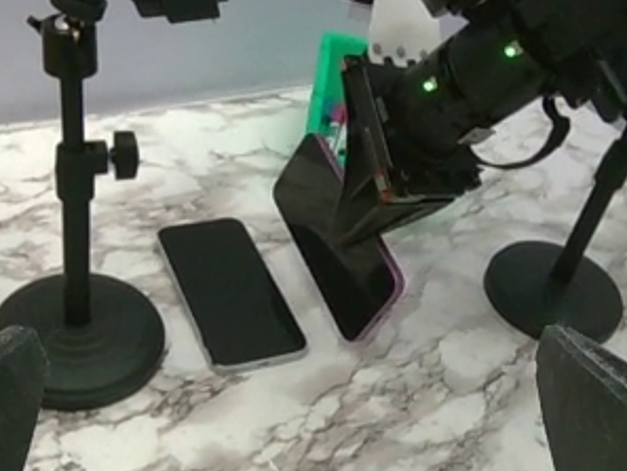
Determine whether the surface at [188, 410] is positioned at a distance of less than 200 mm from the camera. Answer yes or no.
no
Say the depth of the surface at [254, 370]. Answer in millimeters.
555 mm
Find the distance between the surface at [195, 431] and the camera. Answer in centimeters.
50.8 cm
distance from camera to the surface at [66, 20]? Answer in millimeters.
414 mm
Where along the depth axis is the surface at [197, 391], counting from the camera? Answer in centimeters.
53.2 cm
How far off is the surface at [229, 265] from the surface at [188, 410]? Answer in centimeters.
13.3 cm
